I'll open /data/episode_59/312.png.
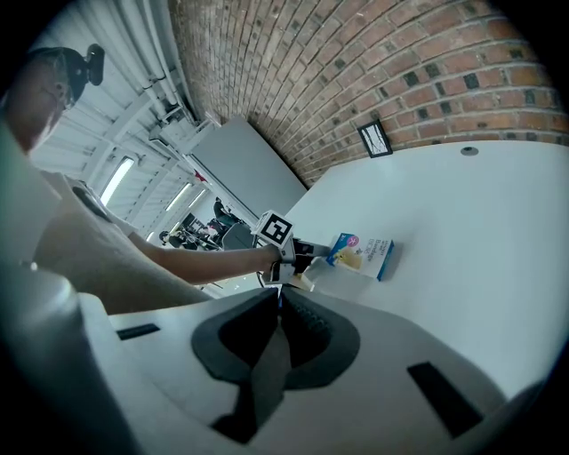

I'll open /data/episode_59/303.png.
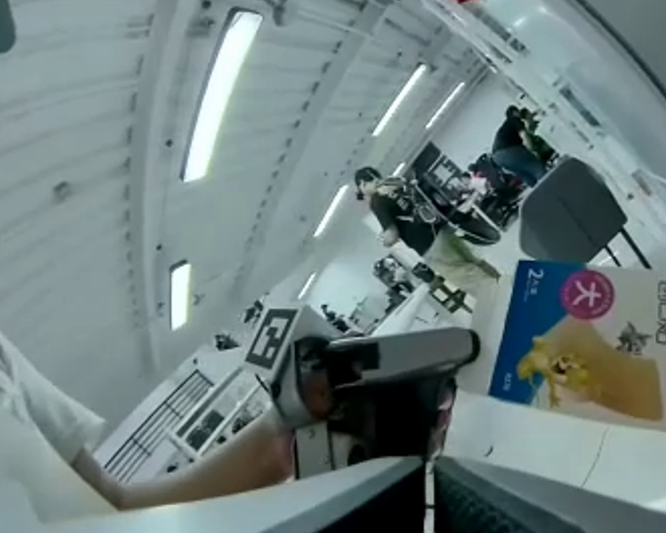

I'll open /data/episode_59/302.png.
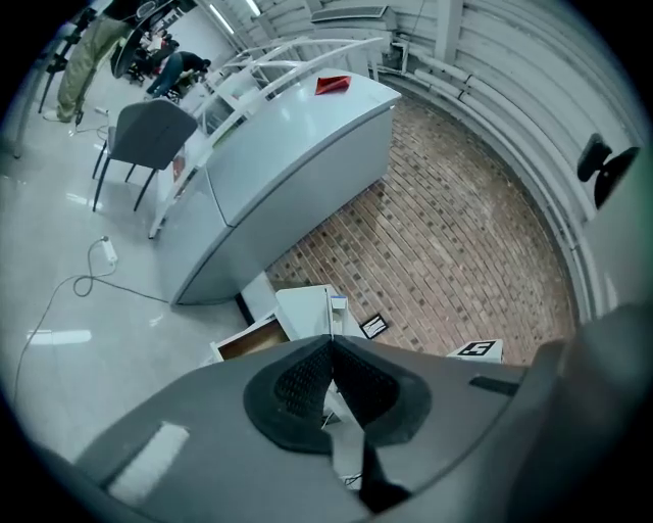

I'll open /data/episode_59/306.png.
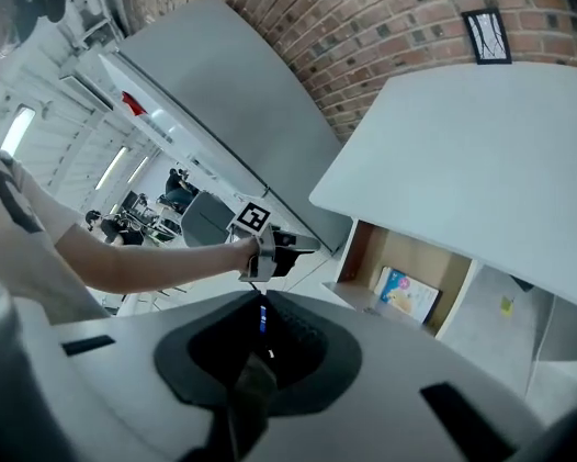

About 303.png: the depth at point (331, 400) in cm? About 21 centimeters.
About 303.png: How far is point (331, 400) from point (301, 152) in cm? About 388 centimeters.
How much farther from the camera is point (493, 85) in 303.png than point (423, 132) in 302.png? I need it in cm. 292 centimeters.
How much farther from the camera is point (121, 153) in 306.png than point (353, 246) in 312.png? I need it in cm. 223 centimeters.
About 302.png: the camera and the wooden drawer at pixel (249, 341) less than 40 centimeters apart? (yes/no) No.
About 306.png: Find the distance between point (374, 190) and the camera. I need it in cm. About 28 centimeters.
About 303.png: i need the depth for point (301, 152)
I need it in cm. About 378 centimeters.
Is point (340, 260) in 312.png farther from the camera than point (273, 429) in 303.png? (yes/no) Yes.
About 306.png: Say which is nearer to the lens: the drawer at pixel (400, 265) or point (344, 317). Point (344, 317).
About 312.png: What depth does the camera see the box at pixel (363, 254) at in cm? About 26 centimeters.
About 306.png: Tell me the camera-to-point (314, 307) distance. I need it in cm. About 9 centimeters.
